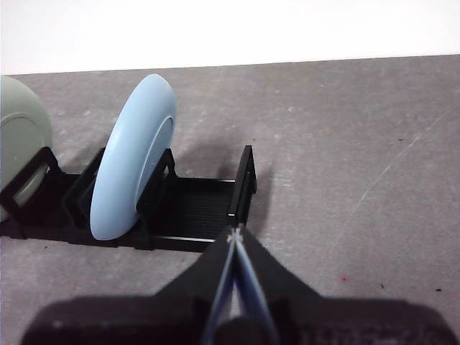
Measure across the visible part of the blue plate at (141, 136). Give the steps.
True span ≈ 17.9 cm
Opposite edges: (96, 238), (166, 81)
Span in the image = √((166 - 96)² + (238 - 81)²) = 172 px
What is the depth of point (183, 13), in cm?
71.6
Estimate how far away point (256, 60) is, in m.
0.755
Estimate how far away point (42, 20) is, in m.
0.780
